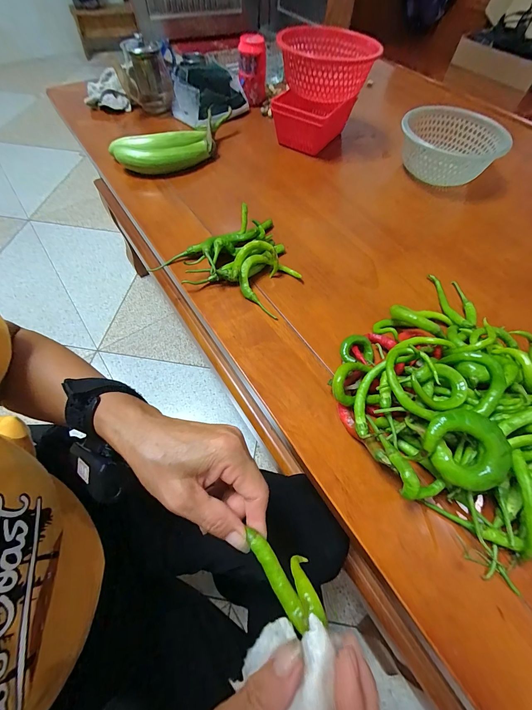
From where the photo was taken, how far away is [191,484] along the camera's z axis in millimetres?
202

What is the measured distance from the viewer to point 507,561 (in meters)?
0.26

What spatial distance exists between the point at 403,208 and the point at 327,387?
385mm

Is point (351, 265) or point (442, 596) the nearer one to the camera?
point (442, 596)

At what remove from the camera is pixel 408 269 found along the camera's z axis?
0.43 m

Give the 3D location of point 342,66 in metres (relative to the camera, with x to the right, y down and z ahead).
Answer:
(0.124, -0.466, 0.479)

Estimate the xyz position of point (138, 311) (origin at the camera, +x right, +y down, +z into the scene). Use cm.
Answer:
(-43.4, -14.7, 100.9)

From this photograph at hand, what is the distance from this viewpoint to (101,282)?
1.04m

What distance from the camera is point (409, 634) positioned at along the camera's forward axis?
1.274 ft

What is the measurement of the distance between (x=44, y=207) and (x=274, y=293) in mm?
1264

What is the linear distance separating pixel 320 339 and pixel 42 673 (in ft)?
1.39

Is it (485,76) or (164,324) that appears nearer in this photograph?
(164,324)

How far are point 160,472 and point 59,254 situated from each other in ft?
3.97

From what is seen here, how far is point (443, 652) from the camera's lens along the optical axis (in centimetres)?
22.8

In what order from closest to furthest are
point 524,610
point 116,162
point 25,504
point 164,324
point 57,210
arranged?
1. point 25,504
2. point 524,610
3. point 116,162
4. point 164,324
5. point 57,210

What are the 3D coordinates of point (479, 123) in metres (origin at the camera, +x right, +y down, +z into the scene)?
(0.397, -0.429, 0.551)

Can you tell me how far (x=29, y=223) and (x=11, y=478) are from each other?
131.2 cm

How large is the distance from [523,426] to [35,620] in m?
0.42

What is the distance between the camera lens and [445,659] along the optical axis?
0.23 meters

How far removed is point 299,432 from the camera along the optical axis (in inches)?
12.09

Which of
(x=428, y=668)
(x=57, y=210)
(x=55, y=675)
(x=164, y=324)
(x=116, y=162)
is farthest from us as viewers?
(x=57, y=210)

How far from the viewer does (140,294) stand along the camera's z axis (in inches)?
40.49

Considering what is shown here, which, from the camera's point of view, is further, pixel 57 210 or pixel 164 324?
pixel 57 210
